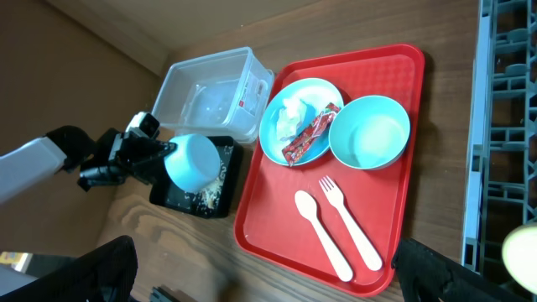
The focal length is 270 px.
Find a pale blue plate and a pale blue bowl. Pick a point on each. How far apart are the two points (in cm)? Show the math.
Pale blue plate: at (314, 91), depth ≈ 54.7 cm
Pale blue bowl: at (370, 128), depth ≈ 45.3 cm
Offset across the image ≈ 11.3 cm
Depth offset = 54.7 - 45.3 = 9.4 cm
Total distance = √(offset across the image² + depth offset²) = √(11.3² + 9.4²) = 14.7 cm
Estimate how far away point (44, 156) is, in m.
0.447
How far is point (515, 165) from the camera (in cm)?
32.9
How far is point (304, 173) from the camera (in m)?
0.501
